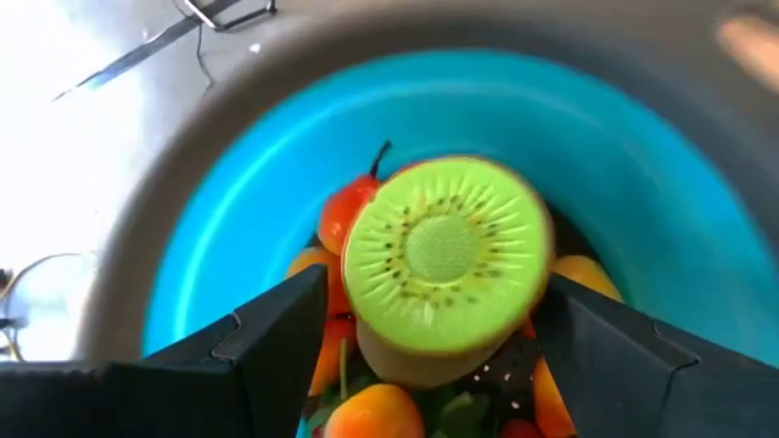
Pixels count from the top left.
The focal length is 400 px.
[INFO] the orange fruit at column 380, row 414 distance from fingertips: 0.042 m.
